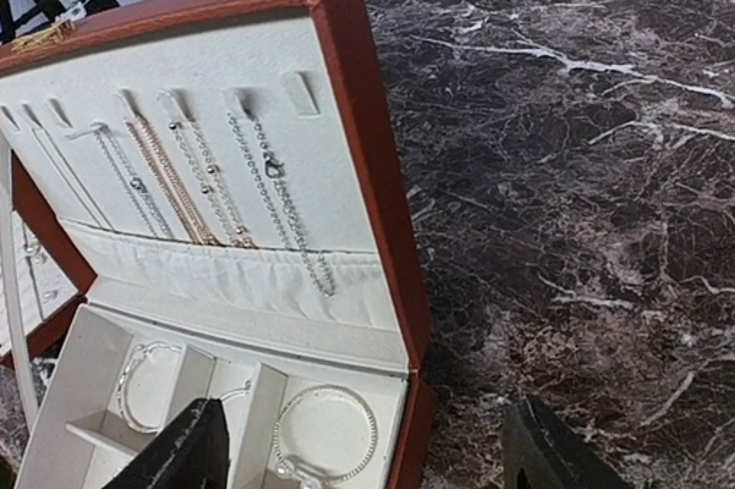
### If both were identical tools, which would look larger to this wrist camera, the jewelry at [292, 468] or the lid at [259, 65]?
The lid.

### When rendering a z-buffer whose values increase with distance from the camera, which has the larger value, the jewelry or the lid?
The jewelry.

